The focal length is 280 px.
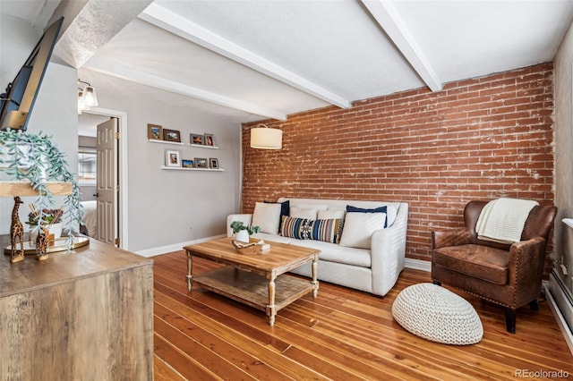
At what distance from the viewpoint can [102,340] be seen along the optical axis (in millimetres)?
920

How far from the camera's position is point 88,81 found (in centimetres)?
334

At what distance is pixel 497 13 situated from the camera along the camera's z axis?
6.64 ft

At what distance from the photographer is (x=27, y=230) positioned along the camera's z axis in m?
1.77

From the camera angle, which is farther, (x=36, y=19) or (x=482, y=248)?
(x=482, y=248)

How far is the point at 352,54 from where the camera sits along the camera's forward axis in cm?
262

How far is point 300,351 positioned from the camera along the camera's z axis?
1872 millimetres

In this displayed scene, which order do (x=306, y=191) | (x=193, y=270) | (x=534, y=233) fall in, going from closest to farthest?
1. (x=534, y=233)
2. (x=193, y=270)
3. (x=306, y=191)

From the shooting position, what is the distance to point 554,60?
2689 millimetres

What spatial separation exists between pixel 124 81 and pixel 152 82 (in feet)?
1.60

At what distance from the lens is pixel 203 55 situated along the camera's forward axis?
265cm

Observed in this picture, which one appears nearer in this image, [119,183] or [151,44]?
[151,44]

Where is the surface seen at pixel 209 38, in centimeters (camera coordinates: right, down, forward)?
(-62, -121, 226)

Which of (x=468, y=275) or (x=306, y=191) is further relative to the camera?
(x=306, y=191)

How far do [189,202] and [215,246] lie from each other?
220 cm

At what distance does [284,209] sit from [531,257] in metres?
2.74

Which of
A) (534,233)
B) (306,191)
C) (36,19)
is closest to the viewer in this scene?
(36,19)

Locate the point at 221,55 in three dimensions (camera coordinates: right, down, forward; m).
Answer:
(-0.59, -1.22, 2.56)

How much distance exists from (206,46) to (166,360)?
230 cm

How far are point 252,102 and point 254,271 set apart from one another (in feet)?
8.99

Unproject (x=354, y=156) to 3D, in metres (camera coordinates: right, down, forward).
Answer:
(0.98, -0.50, 4.10)

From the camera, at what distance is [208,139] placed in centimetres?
506

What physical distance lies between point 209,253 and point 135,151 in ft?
7.80
